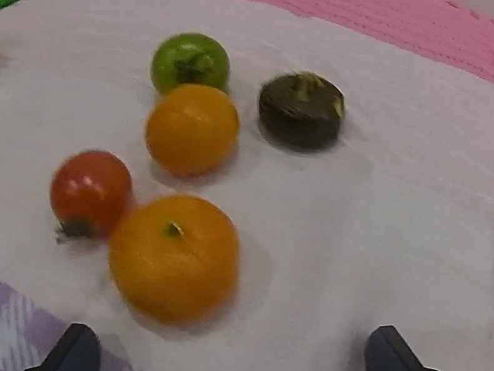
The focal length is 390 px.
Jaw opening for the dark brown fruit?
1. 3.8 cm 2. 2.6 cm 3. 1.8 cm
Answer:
1
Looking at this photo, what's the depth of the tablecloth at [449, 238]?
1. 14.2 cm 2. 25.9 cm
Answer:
1
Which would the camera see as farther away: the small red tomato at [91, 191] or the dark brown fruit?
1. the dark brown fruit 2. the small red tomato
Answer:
1
